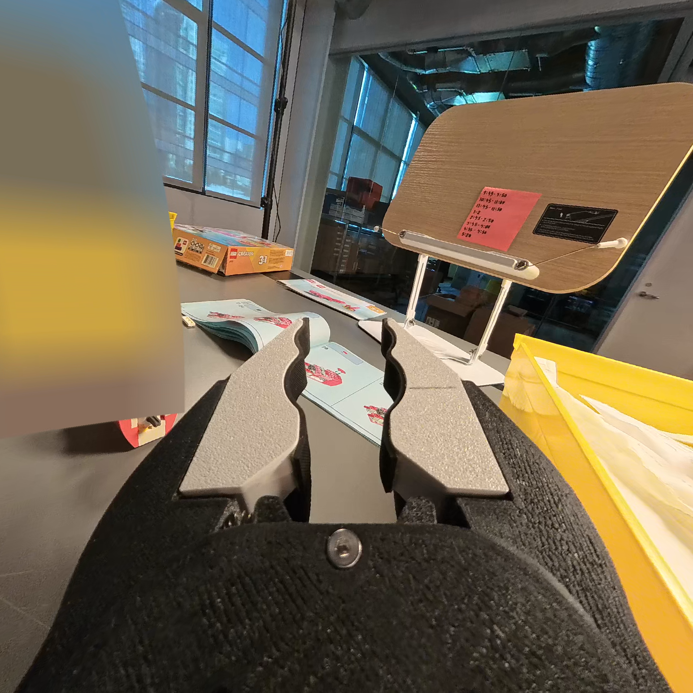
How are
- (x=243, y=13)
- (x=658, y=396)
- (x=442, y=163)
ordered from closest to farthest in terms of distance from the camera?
(x=658, y=396)
(x=442, y=163)
(x=243, y=13)

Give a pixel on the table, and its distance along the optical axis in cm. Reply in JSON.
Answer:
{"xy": [75, 506], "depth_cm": 14.8}

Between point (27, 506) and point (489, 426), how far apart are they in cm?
21.4

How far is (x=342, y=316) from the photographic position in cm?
55.2

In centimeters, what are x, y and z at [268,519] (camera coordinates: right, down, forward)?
(-1.5, 3.4, 5.7)

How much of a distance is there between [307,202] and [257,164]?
27.00 inches

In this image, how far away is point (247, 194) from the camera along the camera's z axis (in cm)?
345.4

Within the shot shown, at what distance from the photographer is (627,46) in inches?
101.43

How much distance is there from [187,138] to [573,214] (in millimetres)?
3522

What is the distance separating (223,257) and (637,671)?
64.0 centimetres

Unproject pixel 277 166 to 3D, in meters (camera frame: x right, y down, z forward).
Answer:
(-0.825, -2.154, 3.488)

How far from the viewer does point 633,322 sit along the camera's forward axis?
9.899 feet

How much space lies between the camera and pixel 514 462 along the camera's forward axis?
68mm

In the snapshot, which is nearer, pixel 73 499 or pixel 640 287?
pixel 73 499

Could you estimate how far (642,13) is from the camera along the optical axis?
5.844 feet

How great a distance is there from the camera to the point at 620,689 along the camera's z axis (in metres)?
0.04

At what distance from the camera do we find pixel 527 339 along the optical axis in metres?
0.29

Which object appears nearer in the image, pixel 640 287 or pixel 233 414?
pixel 233 414

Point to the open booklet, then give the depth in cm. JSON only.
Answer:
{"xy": [337, 375], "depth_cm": 33.5}
